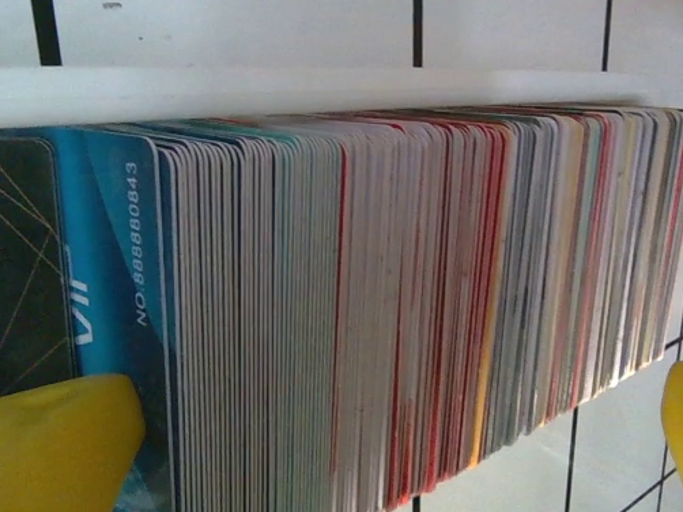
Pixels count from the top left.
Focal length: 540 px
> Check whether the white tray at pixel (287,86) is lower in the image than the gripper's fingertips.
No.
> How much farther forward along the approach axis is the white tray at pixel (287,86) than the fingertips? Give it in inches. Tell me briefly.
2.9in more.
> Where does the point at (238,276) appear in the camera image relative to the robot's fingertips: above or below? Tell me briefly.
In the camera image, the point at (238,276) is above the robot's fingertips.
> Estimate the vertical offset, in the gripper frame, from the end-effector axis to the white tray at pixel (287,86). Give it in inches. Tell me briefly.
Roughly 1.3in up.
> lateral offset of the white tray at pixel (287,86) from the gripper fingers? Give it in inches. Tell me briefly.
Just about 1.1in to the left.
